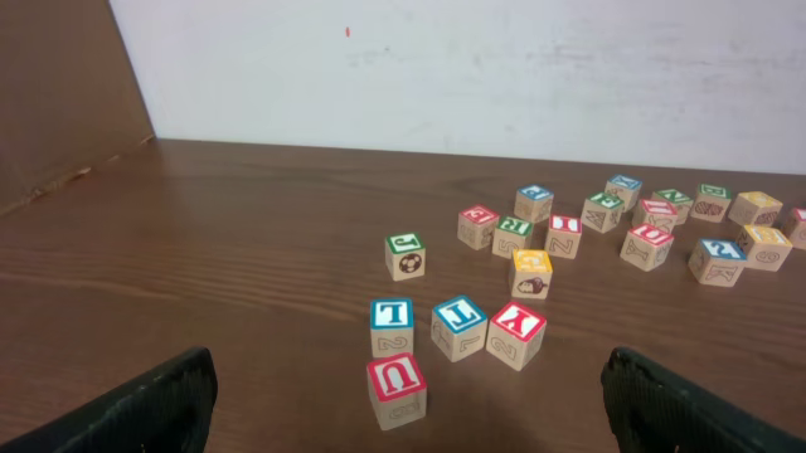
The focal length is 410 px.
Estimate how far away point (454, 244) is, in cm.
41.9
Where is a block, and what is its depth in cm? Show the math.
Position in the image: (516, 332)
Opposite edges: (499, 359), (531, 310)
Size in the image = sqrt((531 - 499)^2 + (359 - 310)^2) = 59 px
True size ≈ 4.2 cm
Depth = focal length * true size / size in the image = 410 * 4.2 / 59 = 29.2 cm
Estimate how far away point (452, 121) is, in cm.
59.6
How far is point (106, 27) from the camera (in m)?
0.591
